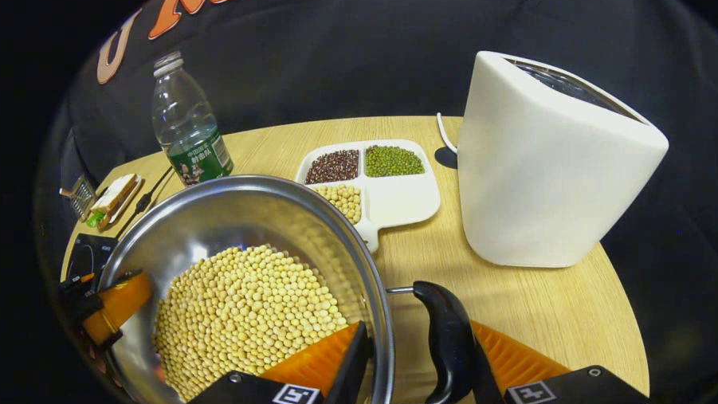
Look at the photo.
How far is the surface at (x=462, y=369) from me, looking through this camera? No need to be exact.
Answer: About 4 inches.
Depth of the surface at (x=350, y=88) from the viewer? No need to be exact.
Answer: About 20 inches.
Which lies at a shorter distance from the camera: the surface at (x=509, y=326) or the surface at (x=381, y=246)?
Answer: The surface at (x=509, y=326).
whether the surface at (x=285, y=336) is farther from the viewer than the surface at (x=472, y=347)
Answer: Yep.
